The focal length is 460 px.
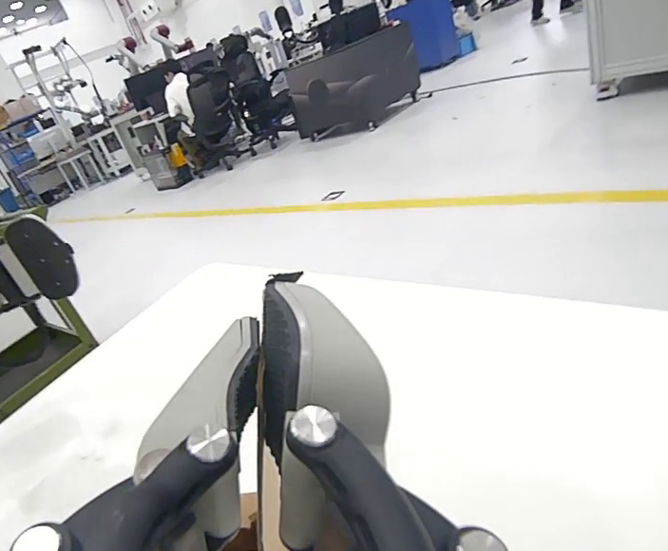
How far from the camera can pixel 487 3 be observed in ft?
18.643

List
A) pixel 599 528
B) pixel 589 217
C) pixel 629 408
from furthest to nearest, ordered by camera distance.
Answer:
1. pixel 589 217
2. pixel 629 408
3. pixel 599 528

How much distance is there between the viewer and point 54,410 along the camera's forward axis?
499 millimetres

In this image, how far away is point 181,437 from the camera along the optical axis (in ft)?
0.265

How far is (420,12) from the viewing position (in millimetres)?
4170

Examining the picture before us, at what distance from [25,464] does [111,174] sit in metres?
5.514

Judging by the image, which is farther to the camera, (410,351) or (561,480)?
(410,351)

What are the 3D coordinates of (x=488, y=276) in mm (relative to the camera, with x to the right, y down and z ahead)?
(492, 8, 1561)

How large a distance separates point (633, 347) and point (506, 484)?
0.154 metres

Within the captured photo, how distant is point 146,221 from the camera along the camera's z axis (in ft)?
11.429

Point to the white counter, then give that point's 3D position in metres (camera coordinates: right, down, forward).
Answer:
(635,450), at (0.185, 0.108, 0.285)

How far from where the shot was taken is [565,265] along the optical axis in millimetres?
1496

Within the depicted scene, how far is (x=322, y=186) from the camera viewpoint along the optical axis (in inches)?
115.38

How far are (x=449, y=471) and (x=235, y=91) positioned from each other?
4620mm

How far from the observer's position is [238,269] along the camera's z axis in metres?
0.684

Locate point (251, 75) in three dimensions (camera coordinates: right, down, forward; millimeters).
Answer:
(-850, -1952, 4512)

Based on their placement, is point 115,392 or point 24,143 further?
point 24,143

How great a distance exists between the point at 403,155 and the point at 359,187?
0.424 m
